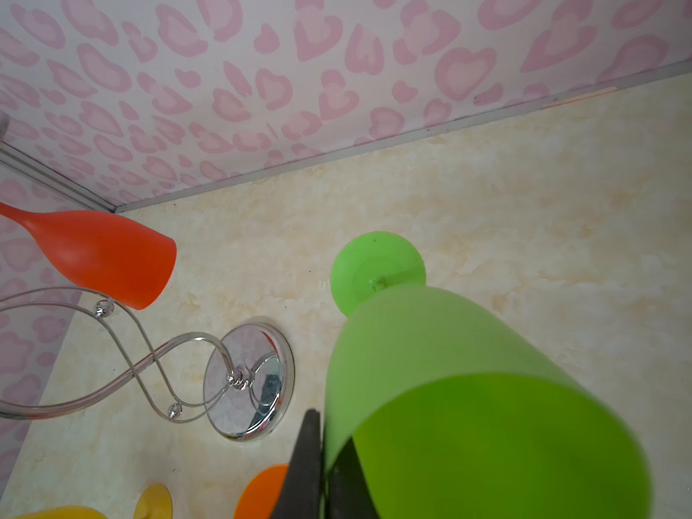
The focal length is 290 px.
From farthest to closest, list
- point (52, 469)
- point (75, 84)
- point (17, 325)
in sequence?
point (17, 325) > point (52, 469) > point (75, 84)

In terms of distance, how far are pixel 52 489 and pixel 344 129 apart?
780 mm

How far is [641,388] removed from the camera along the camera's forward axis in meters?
0.276

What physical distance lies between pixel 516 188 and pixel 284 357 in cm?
35.8

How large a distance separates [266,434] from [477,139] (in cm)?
46.9

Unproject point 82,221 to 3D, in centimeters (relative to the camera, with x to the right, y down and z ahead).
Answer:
(-24.6, -3.3, 25.0)

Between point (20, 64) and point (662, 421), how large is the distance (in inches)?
35.03

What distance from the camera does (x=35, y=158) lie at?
1.982 feet

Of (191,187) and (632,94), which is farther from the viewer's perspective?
(191,187)

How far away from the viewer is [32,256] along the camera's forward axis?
2.040 feet

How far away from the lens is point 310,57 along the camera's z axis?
1.293ft

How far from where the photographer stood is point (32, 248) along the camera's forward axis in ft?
2.043

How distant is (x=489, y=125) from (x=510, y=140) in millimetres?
39

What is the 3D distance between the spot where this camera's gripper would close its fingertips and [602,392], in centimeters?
31.2

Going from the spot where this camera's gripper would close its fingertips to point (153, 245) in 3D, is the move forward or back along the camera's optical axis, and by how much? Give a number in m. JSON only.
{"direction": "forward", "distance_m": 0.194}

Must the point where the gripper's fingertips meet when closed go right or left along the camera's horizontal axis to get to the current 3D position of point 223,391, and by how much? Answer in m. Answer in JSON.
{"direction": "left", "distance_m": 0.149}

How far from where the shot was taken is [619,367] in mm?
286

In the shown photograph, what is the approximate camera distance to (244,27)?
365 millimetres

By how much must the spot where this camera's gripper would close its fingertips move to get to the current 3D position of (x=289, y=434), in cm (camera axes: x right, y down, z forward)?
(-6.4, 15.7, 26.9)

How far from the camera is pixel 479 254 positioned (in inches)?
14.39

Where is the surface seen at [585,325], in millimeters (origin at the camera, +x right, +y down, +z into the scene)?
(232, 61, 306)

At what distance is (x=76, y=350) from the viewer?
578 millimetres

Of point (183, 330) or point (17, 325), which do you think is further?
point (17, 325)

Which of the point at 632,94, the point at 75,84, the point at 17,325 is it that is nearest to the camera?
the point at 632,94

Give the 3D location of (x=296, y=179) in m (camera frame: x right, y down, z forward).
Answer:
(-0.093, -0.136, 0.524)

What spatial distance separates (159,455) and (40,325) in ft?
1.682

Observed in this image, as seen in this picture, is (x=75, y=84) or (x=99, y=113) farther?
(x=99, y=113)
